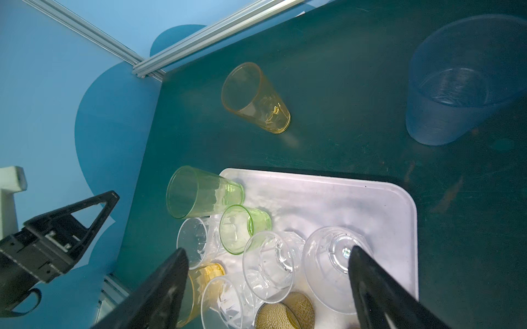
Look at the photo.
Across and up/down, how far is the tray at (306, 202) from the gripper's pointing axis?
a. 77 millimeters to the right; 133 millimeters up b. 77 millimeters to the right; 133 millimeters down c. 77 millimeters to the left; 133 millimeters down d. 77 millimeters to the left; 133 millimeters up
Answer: b
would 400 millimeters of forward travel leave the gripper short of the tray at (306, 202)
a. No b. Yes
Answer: a
